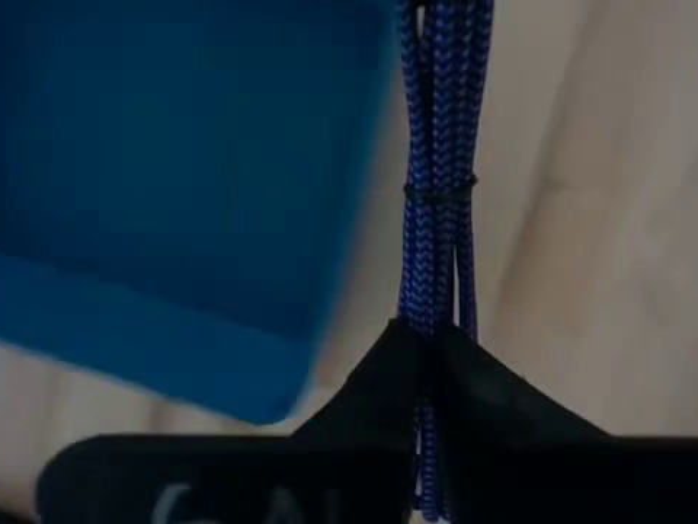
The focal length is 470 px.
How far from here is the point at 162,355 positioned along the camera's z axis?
0.24 metres

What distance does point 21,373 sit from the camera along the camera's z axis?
27.0 centimetres

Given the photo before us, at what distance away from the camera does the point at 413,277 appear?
0.10 meters

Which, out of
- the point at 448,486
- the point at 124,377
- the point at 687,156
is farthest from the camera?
the point at 124,377

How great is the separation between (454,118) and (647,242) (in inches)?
6.76

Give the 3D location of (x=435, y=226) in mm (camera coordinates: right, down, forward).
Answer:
(17, -7, 91)

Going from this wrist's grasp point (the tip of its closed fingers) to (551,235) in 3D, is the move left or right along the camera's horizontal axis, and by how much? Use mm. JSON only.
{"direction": "right", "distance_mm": 78}

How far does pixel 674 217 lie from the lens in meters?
0.20

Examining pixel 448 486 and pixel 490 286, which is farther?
pixel 490 286

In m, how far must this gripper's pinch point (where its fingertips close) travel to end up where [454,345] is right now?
0.02

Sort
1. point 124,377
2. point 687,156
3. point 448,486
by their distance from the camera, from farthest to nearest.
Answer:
point 124,377 → point 687,156 → point 448,486

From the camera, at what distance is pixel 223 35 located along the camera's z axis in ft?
0.74

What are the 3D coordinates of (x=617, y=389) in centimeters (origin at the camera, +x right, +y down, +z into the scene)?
(13.1, 6.2, 21.9)

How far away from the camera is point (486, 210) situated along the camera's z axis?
21.9 cm

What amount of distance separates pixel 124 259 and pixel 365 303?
127mm

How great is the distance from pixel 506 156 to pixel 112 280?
0.683 ft

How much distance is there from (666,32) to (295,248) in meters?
0.19

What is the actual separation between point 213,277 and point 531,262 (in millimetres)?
157

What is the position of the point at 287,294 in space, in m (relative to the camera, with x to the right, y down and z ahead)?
(-0.030, 0.016, 0.237)

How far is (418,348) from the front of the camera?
90 mm

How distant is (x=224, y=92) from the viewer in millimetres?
230

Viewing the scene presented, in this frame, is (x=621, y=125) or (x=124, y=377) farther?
(x=124, y=377)

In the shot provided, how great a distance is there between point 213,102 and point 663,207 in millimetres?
217

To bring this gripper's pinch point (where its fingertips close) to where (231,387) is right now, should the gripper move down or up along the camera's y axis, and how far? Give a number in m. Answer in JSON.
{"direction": "down", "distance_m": 0.041}

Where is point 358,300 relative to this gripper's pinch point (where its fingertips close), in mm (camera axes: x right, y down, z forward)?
(-13, -1, 126)

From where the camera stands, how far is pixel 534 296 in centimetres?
22.0
